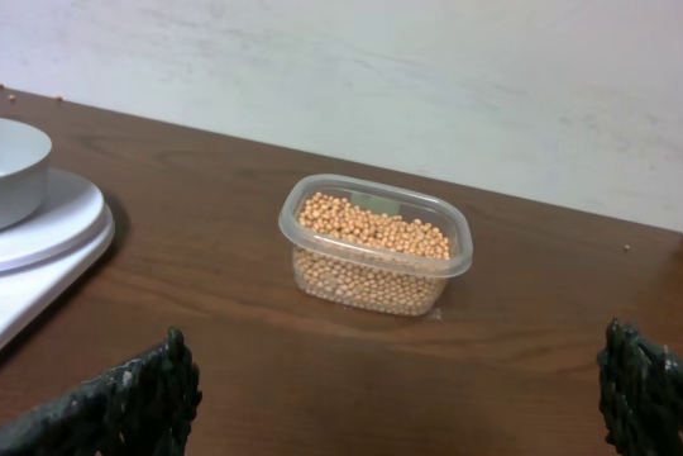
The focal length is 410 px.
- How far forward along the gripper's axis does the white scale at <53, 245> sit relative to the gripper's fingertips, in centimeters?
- 17.5 centimeters.
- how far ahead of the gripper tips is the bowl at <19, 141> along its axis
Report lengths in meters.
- 0.228 meters.
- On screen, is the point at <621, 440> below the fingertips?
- Yes.
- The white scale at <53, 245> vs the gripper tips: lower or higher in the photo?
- Higher.
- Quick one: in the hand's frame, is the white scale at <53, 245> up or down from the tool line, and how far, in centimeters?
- 5.7 centimeters down.
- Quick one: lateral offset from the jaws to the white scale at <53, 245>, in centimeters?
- 23.2 centimeters left.
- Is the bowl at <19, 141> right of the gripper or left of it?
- Left.
